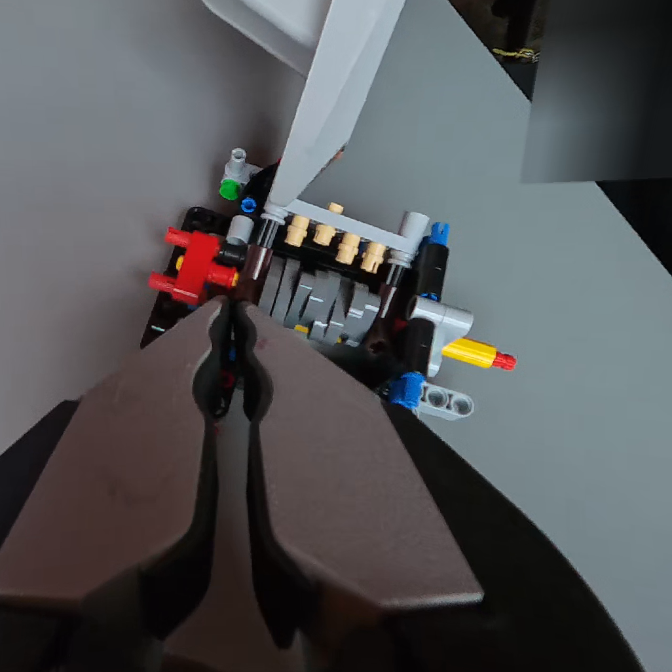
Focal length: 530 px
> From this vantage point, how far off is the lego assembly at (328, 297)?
0.159 m.
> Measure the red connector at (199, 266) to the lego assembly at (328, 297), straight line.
0.039 m.
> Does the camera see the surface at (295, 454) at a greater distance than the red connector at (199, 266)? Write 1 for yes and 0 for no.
0
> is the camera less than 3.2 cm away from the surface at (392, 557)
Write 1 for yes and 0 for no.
0
